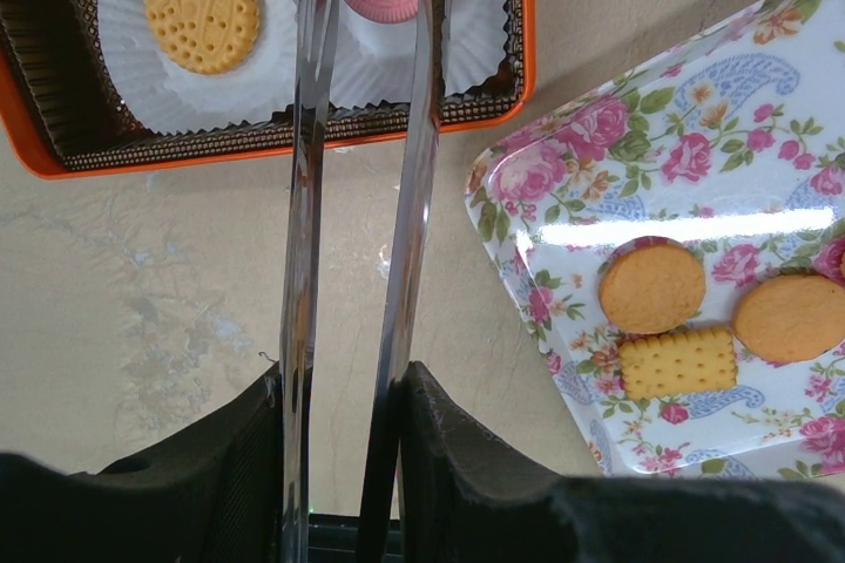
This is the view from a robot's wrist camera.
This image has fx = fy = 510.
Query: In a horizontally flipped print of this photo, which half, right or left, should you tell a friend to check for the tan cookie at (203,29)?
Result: Right
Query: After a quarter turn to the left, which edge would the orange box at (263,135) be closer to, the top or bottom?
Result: Bottom
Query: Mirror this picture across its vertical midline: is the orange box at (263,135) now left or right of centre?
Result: Right
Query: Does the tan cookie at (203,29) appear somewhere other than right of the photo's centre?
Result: Yes
